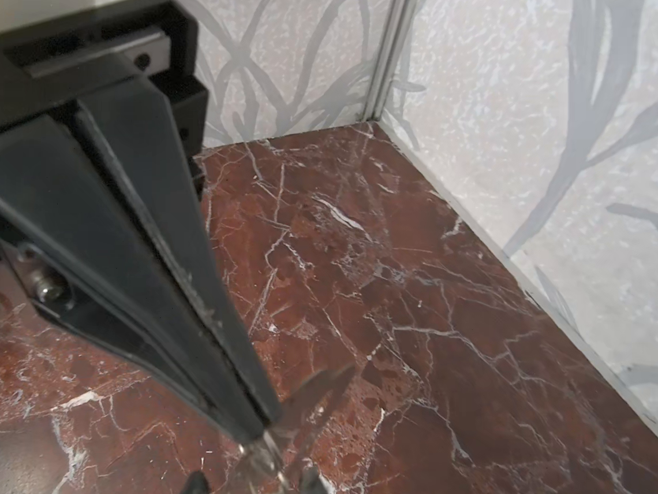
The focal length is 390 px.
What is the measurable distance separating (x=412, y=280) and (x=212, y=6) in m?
0.502

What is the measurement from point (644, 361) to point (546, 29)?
1.305 feet

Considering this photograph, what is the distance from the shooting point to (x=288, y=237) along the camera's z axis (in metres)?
0.590

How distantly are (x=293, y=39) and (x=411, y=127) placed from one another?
274mm

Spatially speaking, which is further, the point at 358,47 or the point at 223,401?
the point at 358,47

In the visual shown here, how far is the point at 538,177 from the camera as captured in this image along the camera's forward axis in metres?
0.621

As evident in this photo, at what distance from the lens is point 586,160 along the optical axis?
56.5cm

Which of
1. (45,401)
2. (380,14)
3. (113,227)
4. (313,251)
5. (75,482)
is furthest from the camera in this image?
(380,14)

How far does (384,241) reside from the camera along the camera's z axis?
0.621 metres

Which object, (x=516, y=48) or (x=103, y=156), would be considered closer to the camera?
(x=103, y=156)

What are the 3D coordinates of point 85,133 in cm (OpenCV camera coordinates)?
(-5.4, -2.3, 7.8)

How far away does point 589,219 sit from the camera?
1.875ft

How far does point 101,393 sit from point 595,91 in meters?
0.657

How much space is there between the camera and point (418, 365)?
0.494 meters

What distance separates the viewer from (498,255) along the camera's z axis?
0.651 metres

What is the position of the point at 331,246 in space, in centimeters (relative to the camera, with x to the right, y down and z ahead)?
(-0.2, 0.1, 59.3)

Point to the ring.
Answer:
[272,472]

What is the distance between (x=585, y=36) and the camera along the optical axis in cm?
54.0
